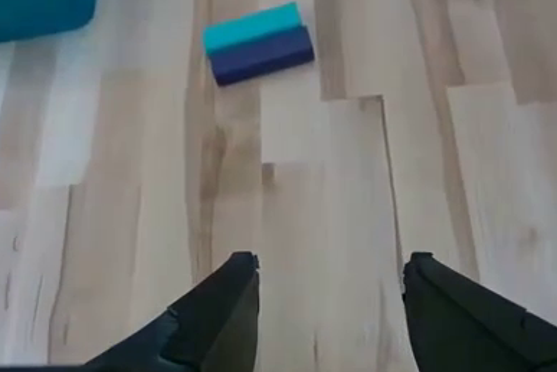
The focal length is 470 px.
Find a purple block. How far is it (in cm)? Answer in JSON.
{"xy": [278, 51], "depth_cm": 34.0}
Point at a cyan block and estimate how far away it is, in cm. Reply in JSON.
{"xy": [236, 32], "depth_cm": 34.9}
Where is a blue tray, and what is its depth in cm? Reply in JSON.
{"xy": [25, 6], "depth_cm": 36.6}
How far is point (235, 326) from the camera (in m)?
0.077
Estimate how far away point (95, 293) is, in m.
0.310
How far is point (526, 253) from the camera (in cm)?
27.5
